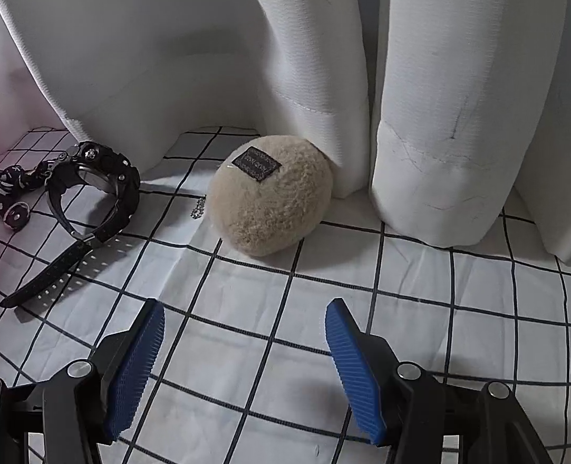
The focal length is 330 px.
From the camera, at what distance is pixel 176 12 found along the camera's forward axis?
0.186 metres

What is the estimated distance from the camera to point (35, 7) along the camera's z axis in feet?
0.377

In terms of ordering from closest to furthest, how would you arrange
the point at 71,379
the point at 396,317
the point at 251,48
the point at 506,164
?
the point at 71,379, the point at 506,164, the point at 396,317, the point at 251,48

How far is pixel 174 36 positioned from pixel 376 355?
9.51 inches

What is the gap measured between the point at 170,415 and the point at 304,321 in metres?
0.083

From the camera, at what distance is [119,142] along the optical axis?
207 mm

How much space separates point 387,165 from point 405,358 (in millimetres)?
98

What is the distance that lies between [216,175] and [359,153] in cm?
8.1

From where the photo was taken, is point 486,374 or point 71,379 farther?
point 486,374

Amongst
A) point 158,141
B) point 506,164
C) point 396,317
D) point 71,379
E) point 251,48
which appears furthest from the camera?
point 158,141

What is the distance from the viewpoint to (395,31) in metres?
0.107

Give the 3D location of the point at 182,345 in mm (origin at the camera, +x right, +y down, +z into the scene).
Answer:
(-52, 59, 154)

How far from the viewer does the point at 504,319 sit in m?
0.152

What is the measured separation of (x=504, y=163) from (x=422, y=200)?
4.9 cm

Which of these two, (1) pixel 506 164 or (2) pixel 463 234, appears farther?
(2) pixel 463 234

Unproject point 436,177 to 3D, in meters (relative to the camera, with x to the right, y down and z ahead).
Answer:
(0.073, -0.025, 0.142)

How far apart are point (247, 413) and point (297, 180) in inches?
4.63

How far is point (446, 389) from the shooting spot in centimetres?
7.5

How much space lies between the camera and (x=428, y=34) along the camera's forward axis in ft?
0.311

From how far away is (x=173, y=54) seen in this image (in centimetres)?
21.3

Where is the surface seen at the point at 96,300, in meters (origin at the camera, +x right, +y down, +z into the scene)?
(-0.113, 0.042, 0.169)

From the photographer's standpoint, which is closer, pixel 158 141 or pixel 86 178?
pixel 86 178

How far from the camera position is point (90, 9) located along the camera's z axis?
0.487 ft
